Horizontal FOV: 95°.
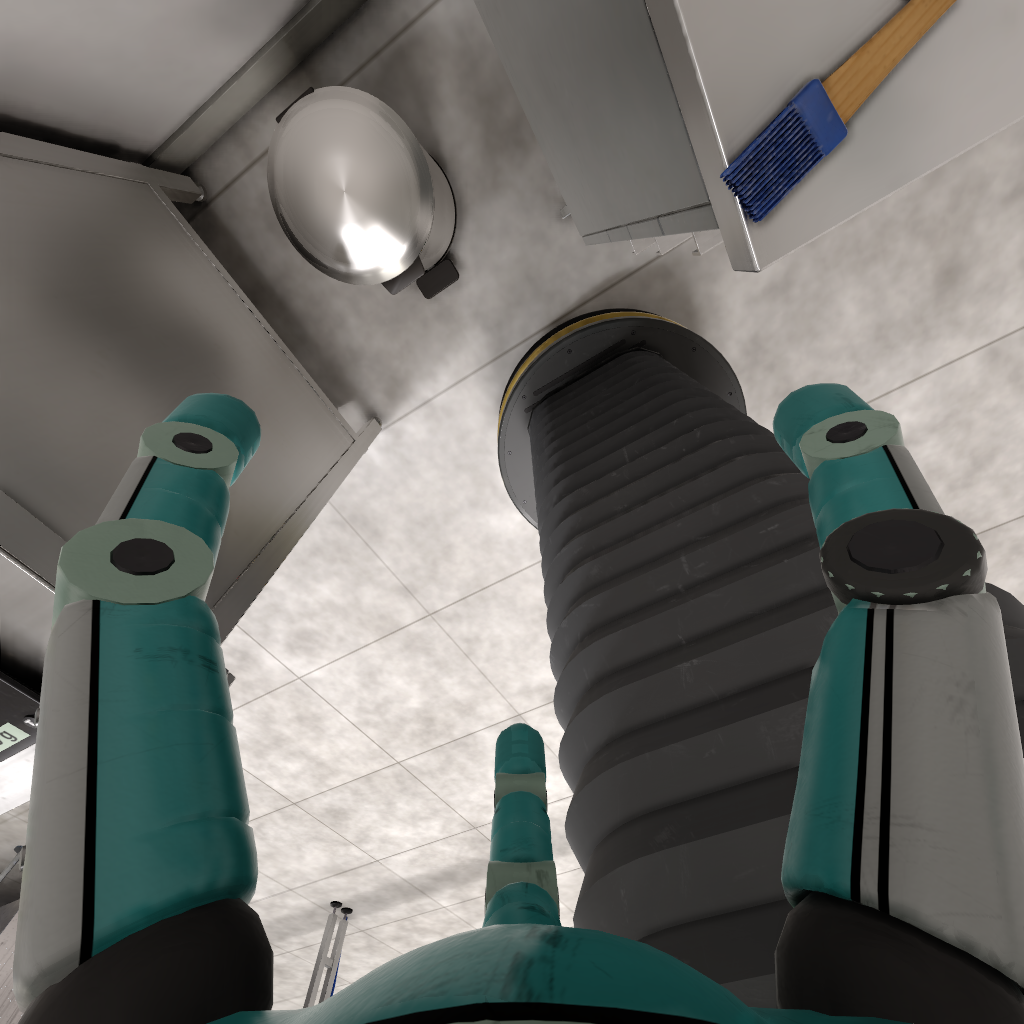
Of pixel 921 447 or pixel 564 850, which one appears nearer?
pixel 921 447

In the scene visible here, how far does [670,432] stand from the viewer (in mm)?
558

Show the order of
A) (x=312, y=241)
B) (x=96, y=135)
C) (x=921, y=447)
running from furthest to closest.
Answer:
(x=921, y=447) → (x=96, y=135) → (x=312, y=241)

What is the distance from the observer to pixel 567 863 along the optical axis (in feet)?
7.837

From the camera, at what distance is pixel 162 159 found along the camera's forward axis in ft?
2.967

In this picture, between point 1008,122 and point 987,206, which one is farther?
point 987,206

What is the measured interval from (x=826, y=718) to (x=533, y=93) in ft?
2.891

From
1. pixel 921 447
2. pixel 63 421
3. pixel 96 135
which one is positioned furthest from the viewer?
pixel 921 447

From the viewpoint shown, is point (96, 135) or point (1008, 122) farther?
point (96, 135)

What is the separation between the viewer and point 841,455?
0.086m

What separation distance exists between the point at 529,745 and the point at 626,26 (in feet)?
1.408

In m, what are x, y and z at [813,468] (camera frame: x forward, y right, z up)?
(0.092, 0.060, 0.009)

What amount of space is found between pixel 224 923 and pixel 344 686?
191.4 centimetres

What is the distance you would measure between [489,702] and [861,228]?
1788 mm

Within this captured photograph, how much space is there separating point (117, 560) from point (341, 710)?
2009mm

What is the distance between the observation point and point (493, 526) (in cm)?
140.7

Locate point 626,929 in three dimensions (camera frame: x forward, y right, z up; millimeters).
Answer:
(220, 54, -198)

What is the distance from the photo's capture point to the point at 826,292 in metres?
1.095

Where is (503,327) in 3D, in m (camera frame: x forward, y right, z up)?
(1.132, -0.021, 0.451)

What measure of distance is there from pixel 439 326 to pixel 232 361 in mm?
486

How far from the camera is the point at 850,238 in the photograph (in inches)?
40.99

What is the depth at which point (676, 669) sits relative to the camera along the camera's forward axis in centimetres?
29.5

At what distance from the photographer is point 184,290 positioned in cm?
78.4
